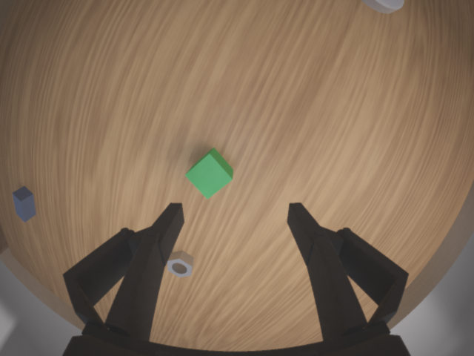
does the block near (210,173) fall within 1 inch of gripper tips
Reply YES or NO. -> NO.
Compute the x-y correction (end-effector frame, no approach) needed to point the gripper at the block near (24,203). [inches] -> 14.8 inches left / 1.7 inches down.
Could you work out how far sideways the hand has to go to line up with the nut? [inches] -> 3.0 inches left.
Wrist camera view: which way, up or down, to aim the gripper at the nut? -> Down.
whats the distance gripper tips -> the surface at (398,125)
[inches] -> ~8.9 inches.
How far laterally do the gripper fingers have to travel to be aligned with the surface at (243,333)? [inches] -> 0.6 inches right.
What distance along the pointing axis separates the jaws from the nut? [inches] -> ~2.9 inches.
